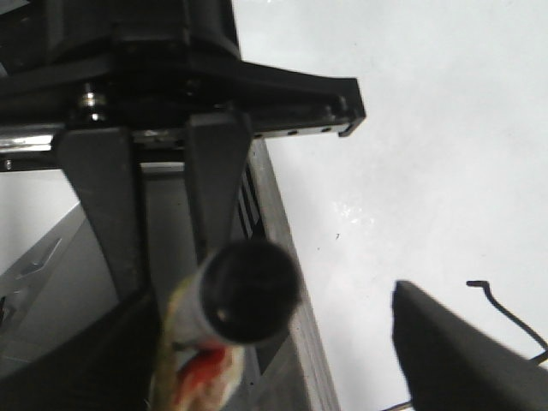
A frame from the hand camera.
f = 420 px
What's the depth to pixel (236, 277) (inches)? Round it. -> Pixel (236, 277) sits about 3 in away.
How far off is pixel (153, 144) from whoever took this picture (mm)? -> 151 mm, roughly.
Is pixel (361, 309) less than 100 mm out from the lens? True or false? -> False.
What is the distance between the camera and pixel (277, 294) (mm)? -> Depth: 77 mm.
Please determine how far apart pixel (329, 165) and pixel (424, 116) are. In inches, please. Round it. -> Approximately 3 in.
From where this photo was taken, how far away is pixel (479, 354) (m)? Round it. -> Estimated at 0.08 m.
